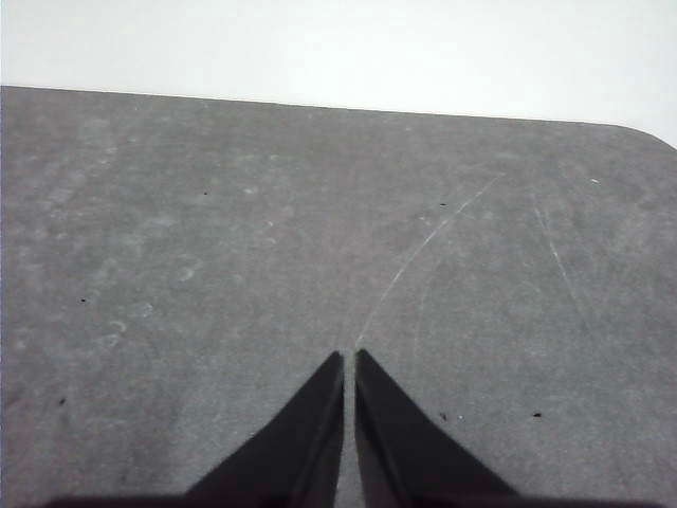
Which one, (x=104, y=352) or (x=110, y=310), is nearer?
(x=104, y=352)

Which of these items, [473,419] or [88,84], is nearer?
[473,419]

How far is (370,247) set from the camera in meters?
0.389

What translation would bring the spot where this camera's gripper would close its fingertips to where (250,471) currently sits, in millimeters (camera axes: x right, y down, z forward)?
(-15, 3, -51)

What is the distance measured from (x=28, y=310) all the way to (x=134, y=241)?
0.090 meters

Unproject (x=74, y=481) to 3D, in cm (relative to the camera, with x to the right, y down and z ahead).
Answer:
(-12.0, 10.1, 21.0)

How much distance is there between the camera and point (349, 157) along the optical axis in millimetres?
541

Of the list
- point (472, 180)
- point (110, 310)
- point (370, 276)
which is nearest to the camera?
point (110, 310)

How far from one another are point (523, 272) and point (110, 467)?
0.304 metres

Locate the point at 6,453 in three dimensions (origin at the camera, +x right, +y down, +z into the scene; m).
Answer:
(-0.156, 0.092, 0.218)

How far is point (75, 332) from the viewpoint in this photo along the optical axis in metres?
0.283

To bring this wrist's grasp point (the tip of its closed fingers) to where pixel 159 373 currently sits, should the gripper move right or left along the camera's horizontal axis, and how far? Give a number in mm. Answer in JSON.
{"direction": "left", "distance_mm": 105}

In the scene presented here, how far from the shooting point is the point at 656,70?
66.4 centimetres

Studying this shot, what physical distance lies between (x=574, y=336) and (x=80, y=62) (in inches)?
26.27

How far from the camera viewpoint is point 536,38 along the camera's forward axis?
0.636 metres

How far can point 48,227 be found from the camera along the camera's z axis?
14.59 inches

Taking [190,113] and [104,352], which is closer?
[104,352]

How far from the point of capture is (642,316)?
34.3 centimetres

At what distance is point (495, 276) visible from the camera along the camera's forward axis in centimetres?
36.9

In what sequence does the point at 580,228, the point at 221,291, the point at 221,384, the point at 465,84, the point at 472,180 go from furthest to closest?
the point at 465,84, the point at 472,180, the point at 580,228, the point at 221,291, the point at 221,384

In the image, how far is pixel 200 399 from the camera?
252 mm

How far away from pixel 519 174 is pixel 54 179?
473 mm

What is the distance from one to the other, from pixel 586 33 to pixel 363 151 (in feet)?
1.155

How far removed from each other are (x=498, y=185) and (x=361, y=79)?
267 mm

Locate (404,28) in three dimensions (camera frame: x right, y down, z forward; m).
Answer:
(0.075, -0.293, 0.624)

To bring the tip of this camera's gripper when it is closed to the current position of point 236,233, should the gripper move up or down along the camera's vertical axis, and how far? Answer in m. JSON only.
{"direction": "up", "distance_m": 0.045}

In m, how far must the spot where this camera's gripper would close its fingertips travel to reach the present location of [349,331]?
0.183
